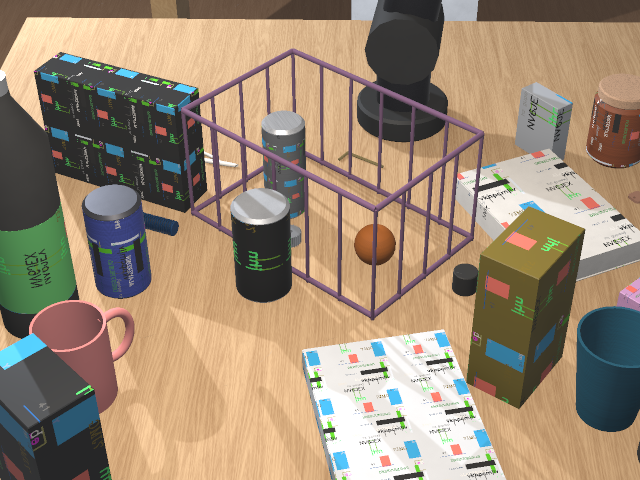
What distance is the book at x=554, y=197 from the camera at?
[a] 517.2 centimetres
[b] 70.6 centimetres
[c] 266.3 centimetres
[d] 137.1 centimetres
d

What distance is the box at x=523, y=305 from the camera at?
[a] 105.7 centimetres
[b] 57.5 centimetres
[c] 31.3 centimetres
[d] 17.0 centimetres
a

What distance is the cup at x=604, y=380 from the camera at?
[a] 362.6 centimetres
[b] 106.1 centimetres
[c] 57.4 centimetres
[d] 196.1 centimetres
b

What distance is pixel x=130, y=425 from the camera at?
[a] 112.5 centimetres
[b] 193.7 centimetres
a

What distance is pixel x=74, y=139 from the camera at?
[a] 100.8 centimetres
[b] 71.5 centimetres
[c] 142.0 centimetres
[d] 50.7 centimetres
c

